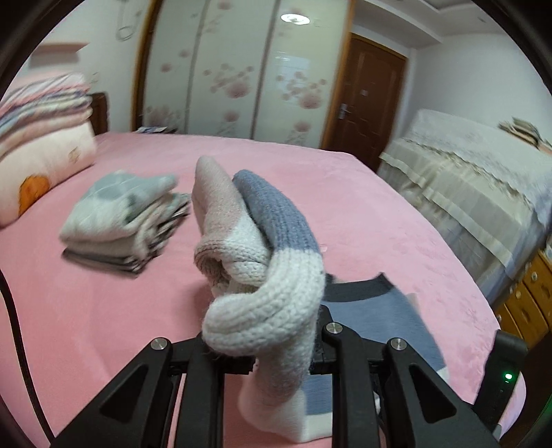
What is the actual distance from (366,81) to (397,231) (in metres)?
2.664

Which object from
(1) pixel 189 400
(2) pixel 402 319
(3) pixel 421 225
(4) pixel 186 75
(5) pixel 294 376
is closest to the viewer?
(1) pixel 189 400

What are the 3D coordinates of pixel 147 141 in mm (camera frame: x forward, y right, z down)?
(1133, -852, -620)

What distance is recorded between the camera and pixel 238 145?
1.179 meters

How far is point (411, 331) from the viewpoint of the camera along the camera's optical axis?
0.258 meters

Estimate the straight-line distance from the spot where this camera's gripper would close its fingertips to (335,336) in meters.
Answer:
0.062

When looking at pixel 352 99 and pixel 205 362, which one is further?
pixel 352 99

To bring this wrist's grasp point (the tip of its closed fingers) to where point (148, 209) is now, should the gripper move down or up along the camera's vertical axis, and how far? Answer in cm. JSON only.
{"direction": "up", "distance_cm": 7.9}

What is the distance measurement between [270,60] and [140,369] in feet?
7.404

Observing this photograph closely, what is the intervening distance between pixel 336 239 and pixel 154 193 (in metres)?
0.399

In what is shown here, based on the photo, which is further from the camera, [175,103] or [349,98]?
[349,98]

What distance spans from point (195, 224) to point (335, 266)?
315mm

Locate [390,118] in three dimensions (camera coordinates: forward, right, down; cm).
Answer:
(235.3, 162.6, -163.4)

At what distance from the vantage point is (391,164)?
5.320ft

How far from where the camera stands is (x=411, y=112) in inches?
80.77

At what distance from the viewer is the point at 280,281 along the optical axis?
0.064 metres

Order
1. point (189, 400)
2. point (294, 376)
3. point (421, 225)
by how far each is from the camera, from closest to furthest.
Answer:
point (189, 400), point (294, 376), point (421, 225)

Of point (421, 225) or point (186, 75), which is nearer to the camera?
point (421, 225)

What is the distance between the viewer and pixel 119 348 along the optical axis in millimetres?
193

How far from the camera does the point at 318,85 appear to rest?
1.681 metres

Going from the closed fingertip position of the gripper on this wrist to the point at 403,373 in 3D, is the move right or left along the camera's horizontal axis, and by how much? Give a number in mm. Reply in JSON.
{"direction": "right", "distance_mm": 42}

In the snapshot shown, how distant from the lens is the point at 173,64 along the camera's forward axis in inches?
58.10

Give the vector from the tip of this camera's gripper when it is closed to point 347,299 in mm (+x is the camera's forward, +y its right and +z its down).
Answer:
(186, 116, 72)

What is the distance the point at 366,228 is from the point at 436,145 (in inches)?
53.14

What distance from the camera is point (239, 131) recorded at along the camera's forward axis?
195.4 cm

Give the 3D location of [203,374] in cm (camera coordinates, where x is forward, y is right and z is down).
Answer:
(5.5, -2.3, 4.5)

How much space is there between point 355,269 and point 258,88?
199.6 cm
